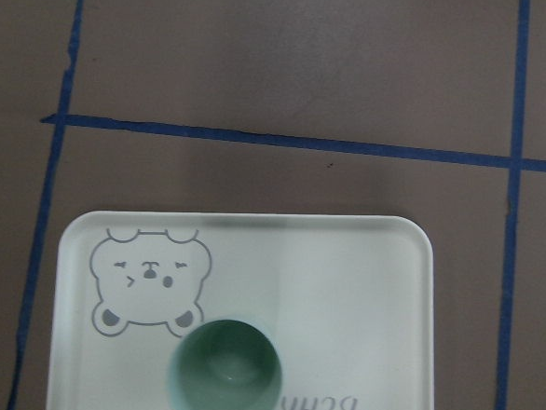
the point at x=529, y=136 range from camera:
370 mm
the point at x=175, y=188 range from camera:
374 mm
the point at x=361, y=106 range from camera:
377 mm
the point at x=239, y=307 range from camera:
362 mm
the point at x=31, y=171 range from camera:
380 mm
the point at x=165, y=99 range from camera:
382 mm
